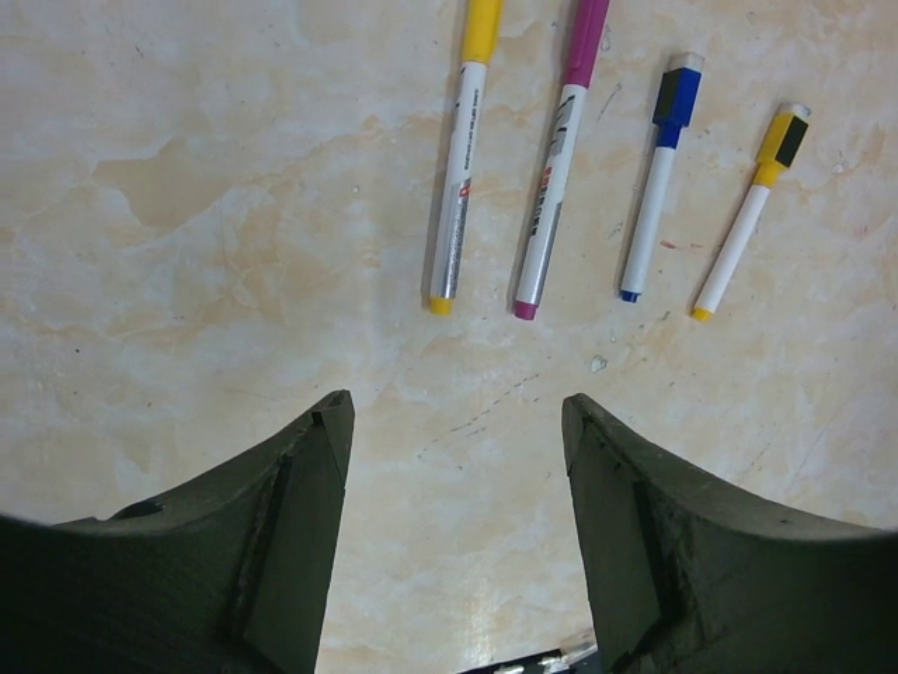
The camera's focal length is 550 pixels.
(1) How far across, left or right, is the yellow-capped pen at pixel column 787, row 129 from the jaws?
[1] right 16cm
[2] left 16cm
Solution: [1]
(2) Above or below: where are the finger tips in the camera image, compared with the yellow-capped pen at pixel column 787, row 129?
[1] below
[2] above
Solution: [1]
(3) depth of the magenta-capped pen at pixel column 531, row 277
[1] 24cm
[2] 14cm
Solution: [1]
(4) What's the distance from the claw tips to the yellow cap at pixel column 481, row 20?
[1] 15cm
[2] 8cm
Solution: [1]
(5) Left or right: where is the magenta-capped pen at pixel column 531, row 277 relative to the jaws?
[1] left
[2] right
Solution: [2]
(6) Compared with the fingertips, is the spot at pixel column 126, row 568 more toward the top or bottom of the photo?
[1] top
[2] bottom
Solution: [2]
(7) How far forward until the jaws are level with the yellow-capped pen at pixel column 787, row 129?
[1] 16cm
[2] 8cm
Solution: [1]
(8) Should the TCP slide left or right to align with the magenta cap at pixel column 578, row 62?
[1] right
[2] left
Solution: [1]
